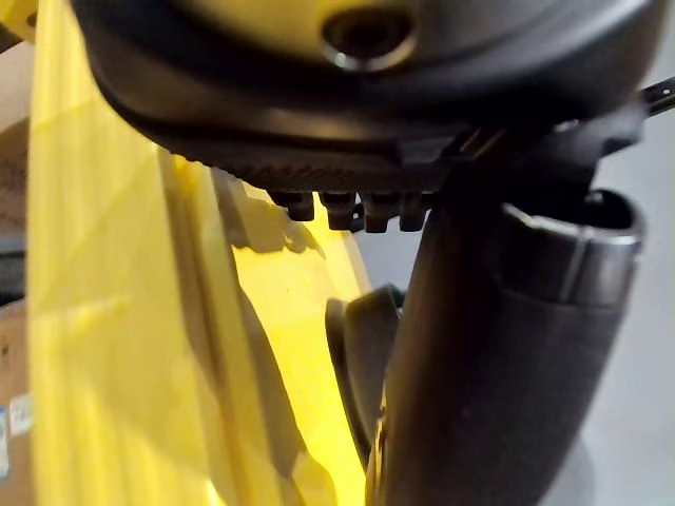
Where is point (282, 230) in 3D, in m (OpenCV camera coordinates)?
(-0.031, -0.018, 0.143)

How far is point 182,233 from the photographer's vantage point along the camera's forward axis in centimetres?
8.8

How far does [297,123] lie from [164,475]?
82 millimetres

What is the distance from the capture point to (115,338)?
0.273 ft

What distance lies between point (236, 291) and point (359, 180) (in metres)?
0.052

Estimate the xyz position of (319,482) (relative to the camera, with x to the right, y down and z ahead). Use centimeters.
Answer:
(-1.0, 6.9, 10.2)

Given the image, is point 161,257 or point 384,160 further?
point 161,257

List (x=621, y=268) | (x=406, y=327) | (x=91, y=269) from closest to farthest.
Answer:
(x=621, y=268) < (x=406, y=327) < (x=91, y=269)

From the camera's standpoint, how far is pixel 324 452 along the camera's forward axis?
0.111 m

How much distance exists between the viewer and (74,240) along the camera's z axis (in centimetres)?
9.3

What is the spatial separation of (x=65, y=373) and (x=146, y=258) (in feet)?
0.121

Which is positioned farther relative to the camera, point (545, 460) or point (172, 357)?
point (172, 357)

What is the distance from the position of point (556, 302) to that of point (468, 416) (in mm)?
24

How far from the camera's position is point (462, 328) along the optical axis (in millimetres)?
50

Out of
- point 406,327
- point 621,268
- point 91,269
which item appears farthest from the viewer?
point 91,269

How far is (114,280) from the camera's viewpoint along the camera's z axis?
3.43 inches

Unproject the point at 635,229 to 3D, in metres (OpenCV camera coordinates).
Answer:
(0.037, -0.005, 0.040)

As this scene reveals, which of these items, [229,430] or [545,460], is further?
[229,430]

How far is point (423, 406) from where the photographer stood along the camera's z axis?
5.8 cm

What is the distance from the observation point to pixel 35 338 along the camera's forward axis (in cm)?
8.7

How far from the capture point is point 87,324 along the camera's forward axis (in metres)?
0.086

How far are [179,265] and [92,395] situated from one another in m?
0.040

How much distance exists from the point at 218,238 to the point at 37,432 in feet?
0.224
